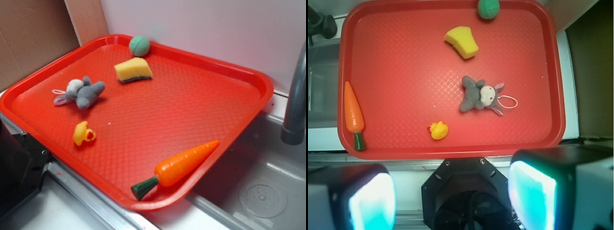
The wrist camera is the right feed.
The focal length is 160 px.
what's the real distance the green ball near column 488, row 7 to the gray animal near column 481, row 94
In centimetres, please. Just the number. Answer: 16.2
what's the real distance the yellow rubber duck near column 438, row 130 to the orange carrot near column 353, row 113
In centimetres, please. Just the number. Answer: 15.1
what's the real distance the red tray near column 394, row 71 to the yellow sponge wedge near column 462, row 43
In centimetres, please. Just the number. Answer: 13.4
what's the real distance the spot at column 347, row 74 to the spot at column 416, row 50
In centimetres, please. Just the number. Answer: 13.5
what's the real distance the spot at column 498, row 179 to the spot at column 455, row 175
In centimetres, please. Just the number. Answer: 7.3
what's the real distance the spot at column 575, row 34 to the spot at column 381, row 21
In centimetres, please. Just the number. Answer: 38.9
